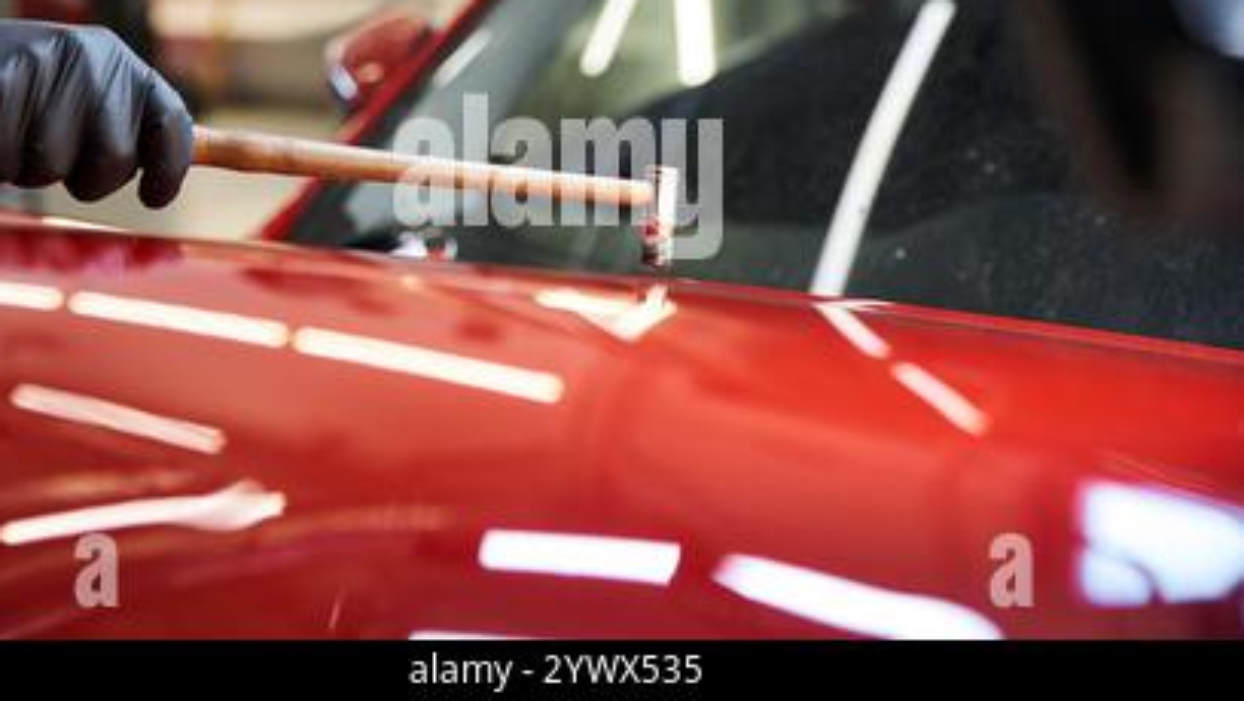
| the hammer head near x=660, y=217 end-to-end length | 0.05 meters |
